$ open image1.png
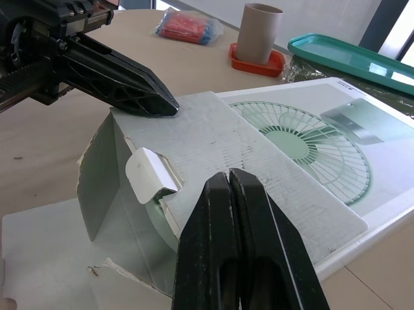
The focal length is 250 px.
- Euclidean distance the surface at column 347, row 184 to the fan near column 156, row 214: 115 mm
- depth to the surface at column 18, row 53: 140 mm
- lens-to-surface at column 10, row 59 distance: 137 mm
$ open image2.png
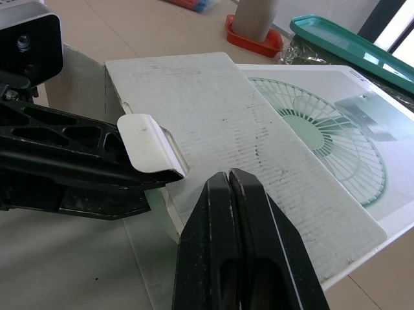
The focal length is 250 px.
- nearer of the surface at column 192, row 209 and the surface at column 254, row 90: the surface at column 192, row 209
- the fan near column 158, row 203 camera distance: 107 mm
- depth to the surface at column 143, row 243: 167 mm
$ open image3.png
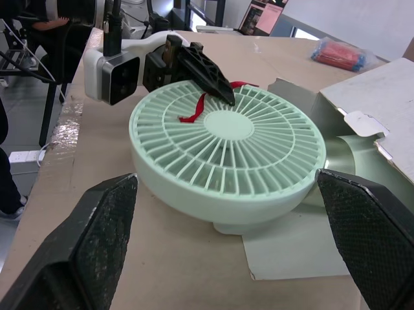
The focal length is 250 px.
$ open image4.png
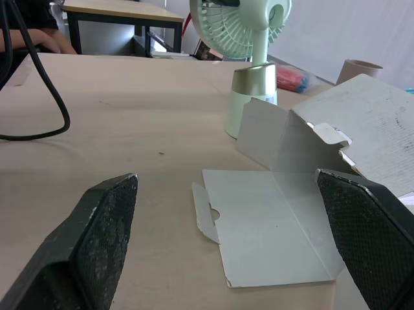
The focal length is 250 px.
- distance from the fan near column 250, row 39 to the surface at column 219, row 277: 293 mm
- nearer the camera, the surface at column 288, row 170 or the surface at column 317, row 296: the surface at column 317, row 296
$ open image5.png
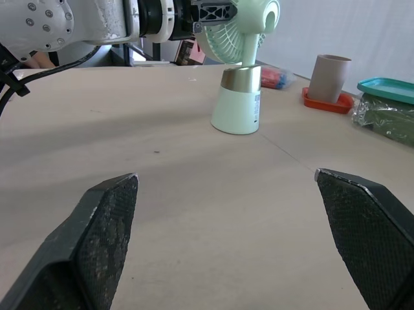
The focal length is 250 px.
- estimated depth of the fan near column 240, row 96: 388 mm
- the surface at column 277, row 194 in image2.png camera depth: 113 mm
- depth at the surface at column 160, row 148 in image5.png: 351 mm
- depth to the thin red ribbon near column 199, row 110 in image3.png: 204 mm
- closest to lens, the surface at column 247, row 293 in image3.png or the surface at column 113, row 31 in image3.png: the surface at column 247, row 293 in image3.png
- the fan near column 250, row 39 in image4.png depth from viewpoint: 338 mm
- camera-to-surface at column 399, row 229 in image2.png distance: 124 mm
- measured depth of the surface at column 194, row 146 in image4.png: 348 mm
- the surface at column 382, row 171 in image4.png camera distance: 171 mm
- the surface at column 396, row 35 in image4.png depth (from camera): 661 mm
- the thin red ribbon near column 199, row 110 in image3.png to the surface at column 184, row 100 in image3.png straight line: 19 mm
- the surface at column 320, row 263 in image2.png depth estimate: 96 mm
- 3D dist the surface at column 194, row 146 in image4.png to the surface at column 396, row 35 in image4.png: 680 mm
